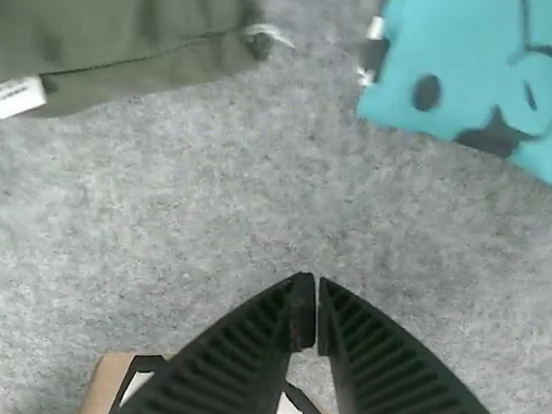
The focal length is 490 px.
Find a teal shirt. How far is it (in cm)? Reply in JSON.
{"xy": [546, 67], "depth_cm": 15.1}
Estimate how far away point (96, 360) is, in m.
0.24
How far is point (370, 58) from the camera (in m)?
0.17
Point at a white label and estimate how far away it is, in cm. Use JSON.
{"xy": [16, 98], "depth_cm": 18.9}
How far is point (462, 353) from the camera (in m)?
0.24
